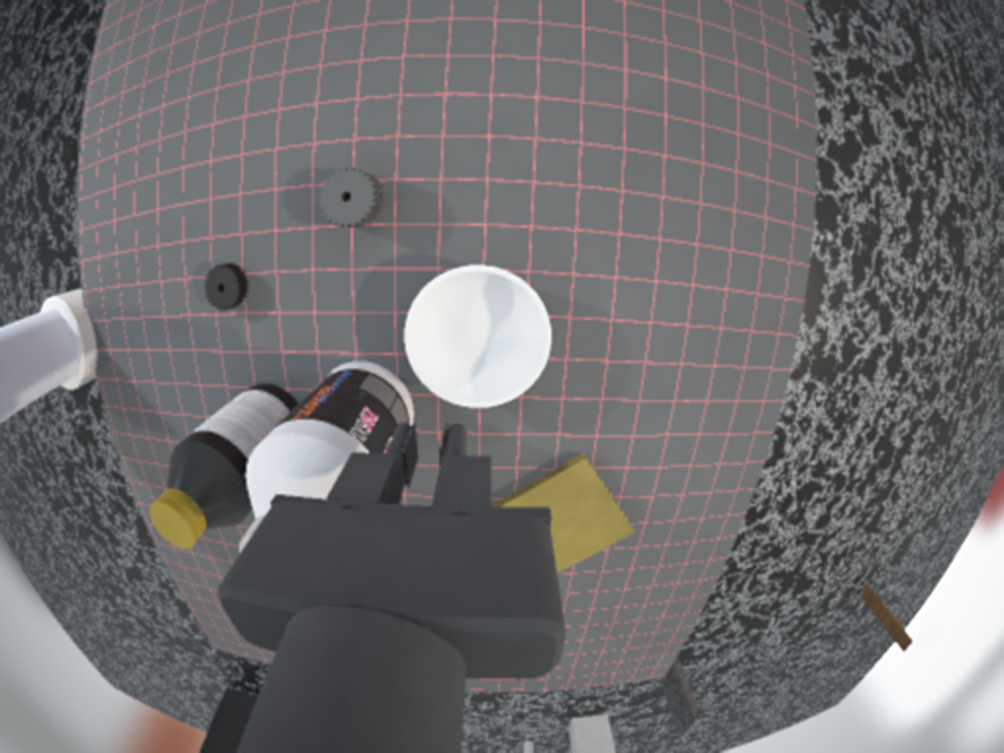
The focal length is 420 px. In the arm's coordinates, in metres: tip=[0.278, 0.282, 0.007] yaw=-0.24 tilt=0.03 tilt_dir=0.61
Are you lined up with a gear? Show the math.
Gear: pixel (359, 199)
Going straight down, the gripper lands at: (449, 374)
Error right in the image ≈ -0.049 m
Error up in the image ≈ 0.108 m
Image right, in the arm's axes = (cos(yaw), sin(yaw)) = (cos(-0.24), sin(-0.24)) = (0.971, -0.238)
Image up, in the arm's axes = (-sin(yaw), cos(yaw)) = (0.238, 0.971)
Move = error right × image right + error up × image up = -0.049 × (0.971, -0.238) + 0.108 × (0.238, 0.971) = (-0.022, 0.117) m
Target = tip + move = (0.278, 0.282) + (-0.022, 0.117) = (0.256, 0.399) m
Length of the move = √((-0.022)² + 0.117²) = 0.119 m
Lined up (within 0.02 m)? 0.119 ≥ 0.02, so no
